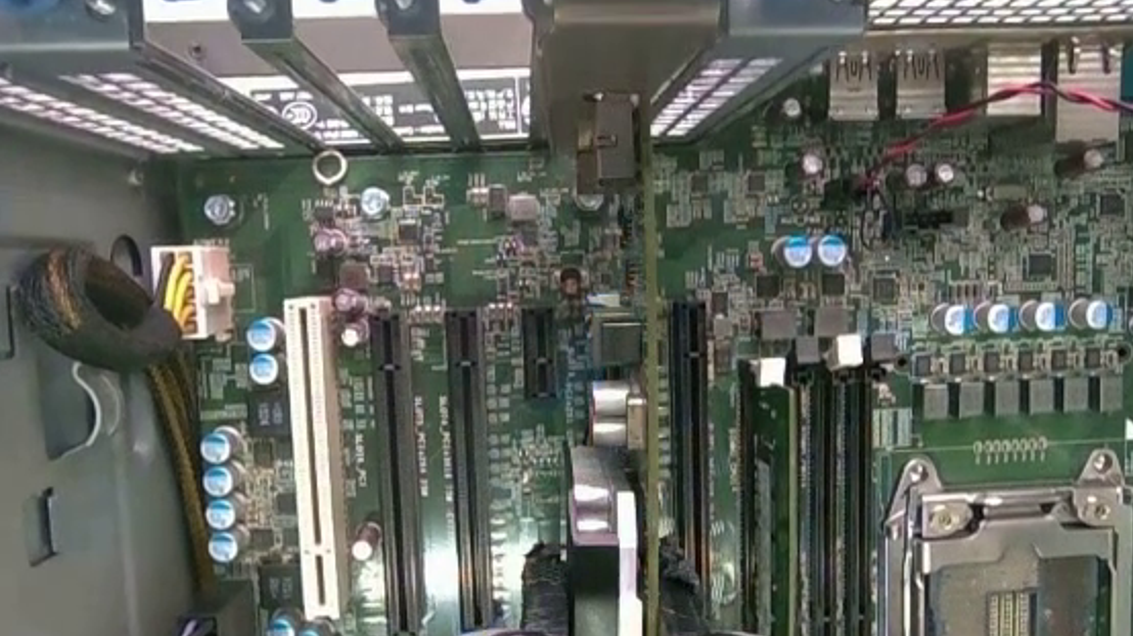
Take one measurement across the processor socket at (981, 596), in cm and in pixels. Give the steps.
Physical size ≈ 7.6 cm
Opposite edges: (885, 595), (1131, 599)
Apparent size = √((1131 - 885)² + (599 - 595)²) = 246 px
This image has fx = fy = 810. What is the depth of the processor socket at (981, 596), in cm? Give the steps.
Distance from the camera = focal length × physical size / apparent size = 810 × 7.6 / 246 = 25.0 cm
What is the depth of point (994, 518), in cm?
23.1
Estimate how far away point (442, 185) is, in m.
0.220
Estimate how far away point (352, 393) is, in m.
0.222
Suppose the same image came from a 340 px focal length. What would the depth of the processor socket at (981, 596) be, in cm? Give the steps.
Distance from the camera = focal length × physical size / apparent size = 340 × 7.6 / 246 = 10.5 cm
